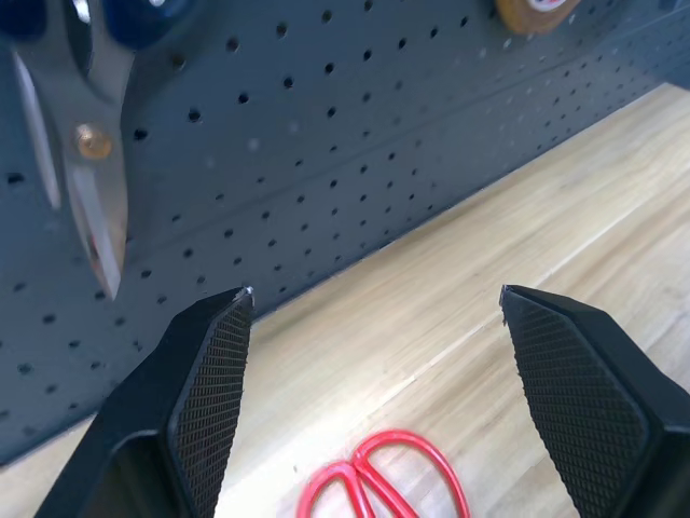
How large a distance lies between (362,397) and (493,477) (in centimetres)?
8.4

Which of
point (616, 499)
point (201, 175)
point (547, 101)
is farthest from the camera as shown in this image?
point (547, 101)

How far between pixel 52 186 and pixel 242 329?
119 millimetres

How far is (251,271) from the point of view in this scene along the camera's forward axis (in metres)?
0.268

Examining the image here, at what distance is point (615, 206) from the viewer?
0.365m

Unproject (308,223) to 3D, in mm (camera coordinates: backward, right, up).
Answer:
(-270, -23, 23)

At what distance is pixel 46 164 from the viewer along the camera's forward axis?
0.506 feet

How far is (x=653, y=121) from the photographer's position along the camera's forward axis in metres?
0.452

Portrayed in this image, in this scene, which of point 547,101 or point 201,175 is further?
point 547,101

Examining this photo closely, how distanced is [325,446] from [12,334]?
0.558 ft

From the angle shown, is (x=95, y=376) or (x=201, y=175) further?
(x=95, y=376)

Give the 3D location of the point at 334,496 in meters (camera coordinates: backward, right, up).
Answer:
(-0.229, -0.006, -0.128)

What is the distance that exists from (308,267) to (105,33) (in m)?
0.193

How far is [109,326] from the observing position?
9.10 inches

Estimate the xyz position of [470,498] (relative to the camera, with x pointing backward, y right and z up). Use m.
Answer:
(-0.226, 0.067, -0.127)

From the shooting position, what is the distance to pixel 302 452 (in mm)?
243

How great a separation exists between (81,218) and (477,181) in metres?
0.297

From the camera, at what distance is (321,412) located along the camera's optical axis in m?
0.257

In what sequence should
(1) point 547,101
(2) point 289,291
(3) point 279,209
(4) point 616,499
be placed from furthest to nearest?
(1) point 547,101
(2) point 289,291
(3) point 279,209
(4) point 616,499

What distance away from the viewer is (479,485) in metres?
0.230

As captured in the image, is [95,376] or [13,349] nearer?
[13,349]

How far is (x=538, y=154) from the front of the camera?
0.406 meters

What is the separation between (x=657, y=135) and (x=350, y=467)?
45.2cm
